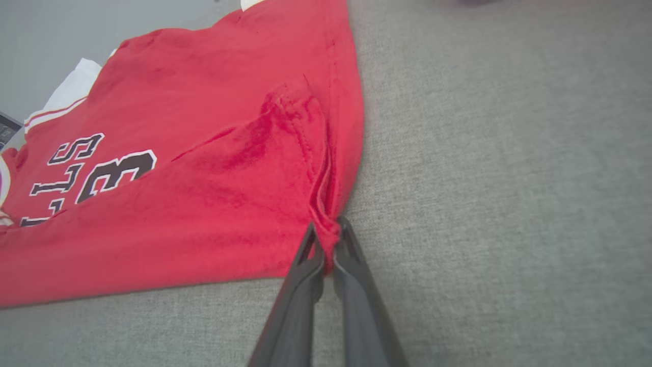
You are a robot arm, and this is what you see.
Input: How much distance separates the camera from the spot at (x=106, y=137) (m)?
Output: Looks like 0.200 m.
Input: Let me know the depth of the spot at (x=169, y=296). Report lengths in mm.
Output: I'd say 127 mm.
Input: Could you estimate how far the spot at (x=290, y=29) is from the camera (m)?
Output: It's roughly 0.180 m from the lens.
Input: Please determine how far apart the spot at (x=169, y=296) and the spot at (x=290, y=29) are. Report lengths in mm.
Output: It's about 186 mm.
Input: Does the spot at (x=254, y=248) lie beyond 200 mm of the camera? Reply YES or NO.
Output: NO.
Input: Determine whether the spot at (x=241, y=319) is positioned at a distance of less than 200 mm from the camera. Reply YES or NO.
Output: YES.
